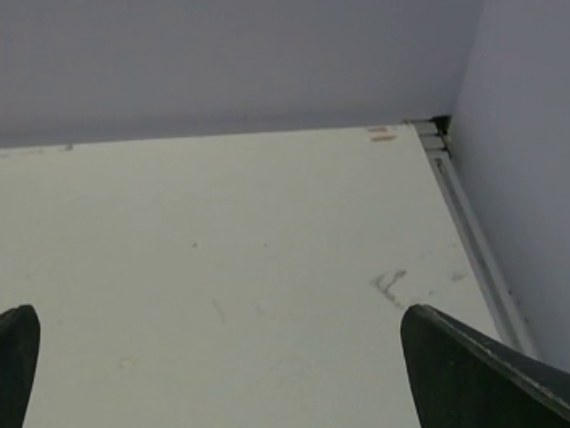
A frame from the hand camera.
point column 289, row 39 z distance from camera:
0.755 m
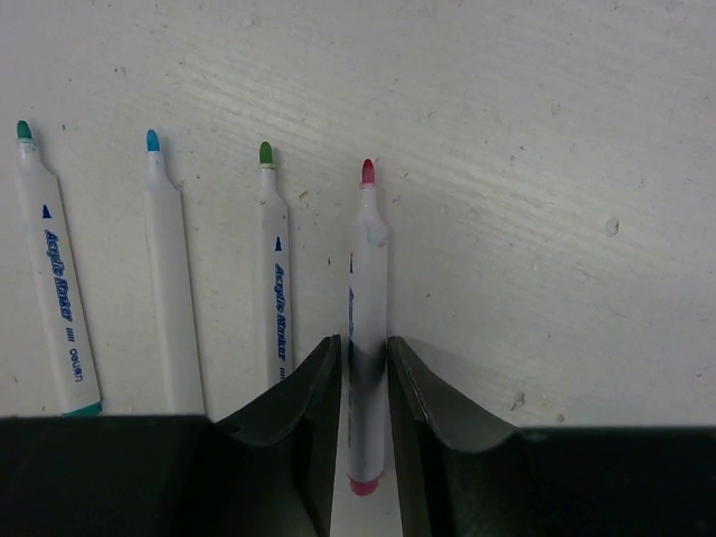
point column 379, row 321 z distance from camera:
0.147 m
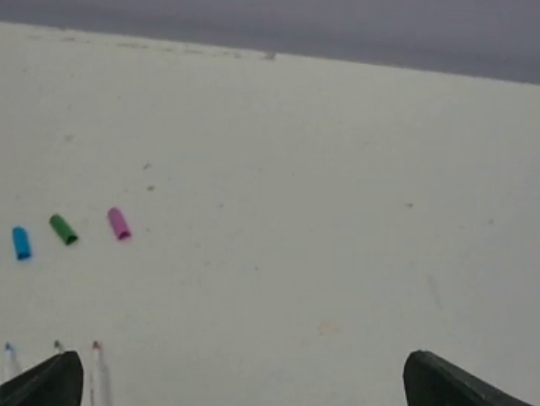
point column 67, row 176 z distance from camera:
0.578 m
